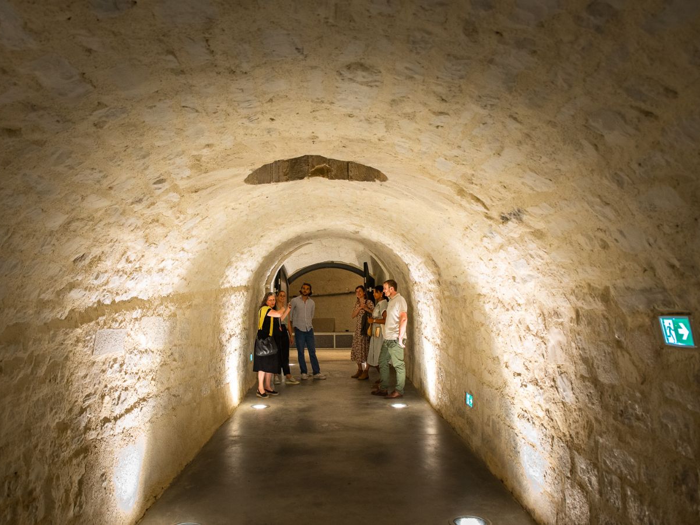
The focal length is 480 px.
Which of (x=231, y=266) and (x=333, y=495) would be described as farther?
(x=231, y=266)

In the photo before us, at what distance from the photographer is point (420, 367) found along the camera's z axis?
7331 mm

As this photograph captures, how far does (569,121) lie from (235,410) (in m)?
5.64

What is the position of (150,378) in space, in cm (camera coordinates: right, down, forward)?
(-150, 87, 353)

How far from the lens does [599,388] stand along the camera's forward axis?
2531 millimetres

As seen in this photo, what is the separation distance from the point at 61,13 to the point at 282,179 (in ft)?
7.63

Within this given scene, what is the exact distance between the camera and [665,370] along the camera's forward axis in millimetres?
2045

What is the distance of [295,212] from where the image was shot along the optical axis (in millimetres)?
5428

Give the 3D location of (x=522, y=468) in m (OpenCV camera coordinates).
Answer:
(1.24, 1.48, 3.51)

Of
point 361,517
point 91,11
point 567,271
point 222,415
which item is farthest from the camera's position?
point 222,415

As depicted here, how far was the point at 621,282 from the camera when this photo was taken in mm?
2248

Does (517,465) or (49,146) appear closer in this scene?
(49,146)

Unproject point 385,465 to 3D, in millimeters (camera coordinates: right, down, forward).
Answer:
(312, 1819, 4313)

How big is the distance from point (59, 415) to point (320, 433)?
3.30 m

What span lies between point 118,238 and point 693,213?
107 inches

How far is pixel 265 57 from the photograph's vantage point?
171 cm

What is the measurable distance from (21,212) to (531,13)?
6.44ft

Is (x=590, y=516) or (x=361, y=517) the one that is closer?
(x=590, y=516)

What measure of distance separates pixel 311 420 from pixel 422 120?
4.45 metres

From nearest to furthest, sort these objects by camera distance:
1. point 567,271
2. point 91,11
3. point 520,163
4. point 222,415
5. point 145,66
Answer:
point 91,11 < point 145,66 < point 520,163 < point 567,271 < point 222,415

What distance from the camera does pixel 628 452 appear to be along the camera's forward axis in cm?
230

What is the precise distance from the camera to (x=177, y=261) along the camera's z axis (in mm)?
3852

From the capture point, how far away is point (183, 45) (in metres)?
1.56
